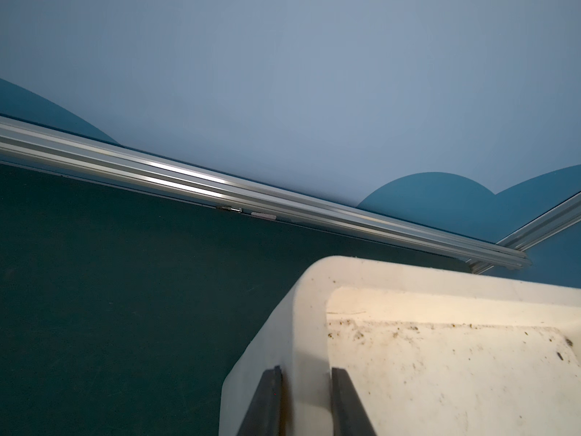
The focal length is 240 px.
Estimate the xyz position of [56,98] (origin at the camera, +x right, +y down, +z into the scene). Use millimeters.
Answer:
(-287, -137, 334)

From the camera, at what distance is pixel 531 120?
1.089 feet

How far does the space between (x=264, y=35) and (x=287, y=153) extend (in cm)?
14.7

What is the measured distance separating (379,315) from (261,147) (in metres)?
0.305

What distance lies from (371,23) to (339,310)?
0.276m

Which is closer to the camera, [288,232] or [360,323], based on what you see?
[360,323]

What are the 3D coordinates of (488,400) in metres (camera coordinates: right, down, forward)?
(0.131, 0.112, 0.143)

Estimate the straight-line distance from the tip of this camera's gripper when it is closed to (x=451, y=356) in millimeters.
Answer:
120

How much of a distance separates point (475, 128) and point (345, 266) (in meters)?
0.365

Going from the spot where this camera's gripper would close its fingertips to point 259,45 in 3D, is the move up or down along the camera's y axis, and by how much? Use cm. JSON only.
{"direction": "up", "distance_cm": 23.2}

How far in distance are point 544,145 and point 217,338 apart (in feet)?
1.818

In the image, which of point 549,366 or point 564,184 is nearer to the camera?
point 549,366

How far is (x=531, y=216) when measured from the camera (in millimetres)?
494

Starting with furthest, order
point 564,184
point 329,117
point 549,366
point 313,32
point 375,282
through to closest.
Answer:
point 564,184
point 329,117
point 313,32
point 549,366
point 375,282

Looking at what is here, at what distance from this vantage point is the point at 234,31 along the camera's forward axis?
0.276 meters

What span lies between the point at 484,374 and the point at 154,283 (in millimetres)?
363

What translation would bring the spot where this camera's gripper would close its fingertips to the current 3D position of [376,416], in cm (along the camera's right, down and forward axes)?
(3.9, 4.1, 2.8)

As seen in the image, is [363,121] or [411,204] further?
[411,204]

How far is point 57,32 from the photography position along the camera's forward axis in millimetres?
283

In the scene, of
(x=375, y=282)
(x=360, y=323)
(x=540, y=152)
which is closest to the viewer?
(x=375, y=282)

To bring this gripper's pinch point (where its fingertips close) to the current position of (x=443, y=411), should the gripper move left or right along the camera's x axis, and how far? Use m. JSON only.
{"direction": "right", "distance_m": 0.086}

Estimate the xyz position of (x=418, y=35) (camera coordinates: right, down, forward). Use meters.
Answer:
(0.138, -0.181, 0.266)

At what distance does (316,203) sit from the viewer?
1.368 ft

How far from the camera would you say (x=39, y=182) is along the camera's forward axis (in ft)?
1.192

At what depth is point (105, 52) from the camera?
29.6 centimetres

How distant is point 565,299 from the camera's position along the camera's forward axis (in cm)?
14.9

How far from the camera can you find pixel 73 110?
13.57 inches
